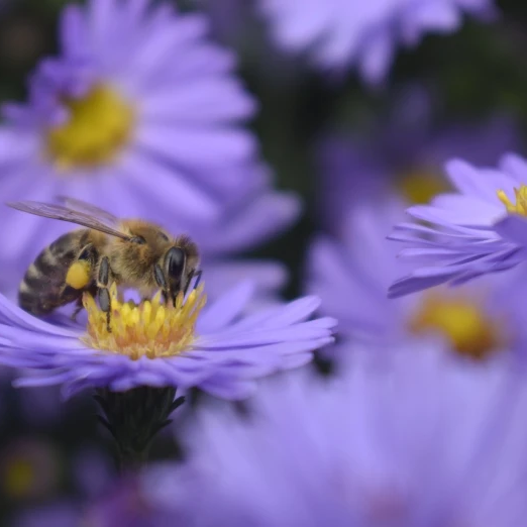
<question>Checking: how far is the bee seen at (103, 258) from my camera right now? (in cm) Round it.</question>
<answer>roughly 14 cm</answer>
